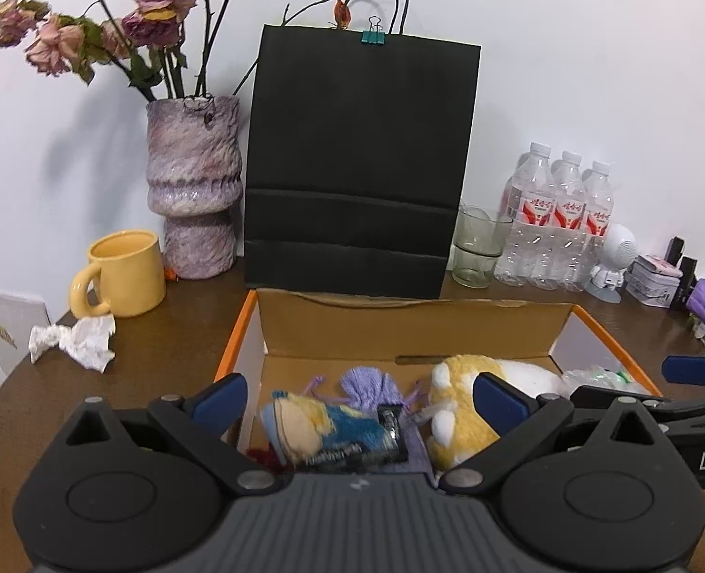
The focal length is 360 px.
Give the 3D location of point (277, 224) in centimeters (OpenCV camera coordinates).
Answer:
(-9.0, -7.4, 41.7)

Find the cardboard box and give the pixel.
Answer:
[411,324]

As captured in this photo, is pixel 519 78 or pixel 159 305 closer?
pixel 159 305

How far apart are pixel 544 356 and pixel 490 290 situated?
0.572ft

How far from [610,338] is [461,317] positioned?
153 mm

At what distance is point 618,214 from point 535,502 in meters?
0.687

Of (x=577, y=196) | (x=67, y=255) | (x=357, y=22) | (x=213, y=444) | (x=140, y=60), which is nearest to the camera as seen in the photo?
(x=213, y=444)

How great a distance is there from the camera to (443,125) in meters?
0.363

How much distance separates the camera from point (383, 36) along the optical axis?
0.331 metres

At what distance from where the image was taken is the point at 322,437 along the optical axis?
0.169m

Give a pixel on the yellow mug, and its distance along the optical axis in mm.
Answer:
(125, 274), 340 mm

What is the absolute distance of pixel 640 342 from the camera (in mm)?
404

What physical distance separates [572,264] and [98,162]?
2.743 feet

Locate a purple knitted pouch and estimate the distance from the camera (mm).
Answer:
[365, 388], 259 mm

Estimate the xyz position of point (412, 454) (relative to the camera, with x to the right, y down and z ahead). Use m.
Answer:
(0.038, 0.107, 0.207)

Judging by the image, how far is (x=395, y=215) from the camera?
41.4cm

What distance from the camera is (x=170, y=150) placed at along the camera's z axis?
0.360 metres

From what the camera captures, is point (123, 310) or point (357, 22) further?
point (357, 22)

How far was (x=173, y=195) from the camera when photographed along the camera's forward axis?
0.385m

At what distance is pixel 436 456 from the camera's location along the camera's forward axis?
0.212m
